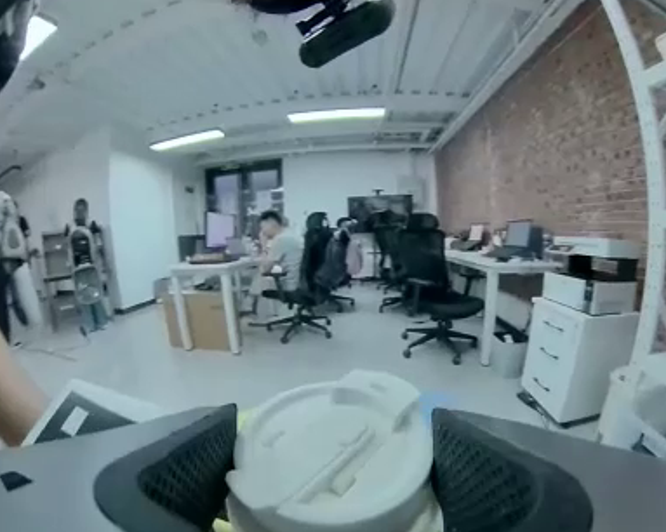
When pixel (x=98, y=193) and pixel (x=214, y=174) are compared by distance to the camera, the closer is pixel (x=98, y=193).
A string stretched from pixel (x=451, y=150) to pixel (x=397, y=306) would measure two hundred sixty-six centimetres.
The estimated depth of pixel (x=451, y=150) from the camera is three hundred eighty-four centimetres.
The estimated depth of pixel (x=105, y=298) from the camera is two hundred eighty-five centimetres.
Of pixel (x=397, y=306) and pixel (x=505, y=287), the shallower in depth is pixel (x=505, y=287).
The z-distance from the camera to pixel (x=418, y=216) is two hundred thirty centimetres.
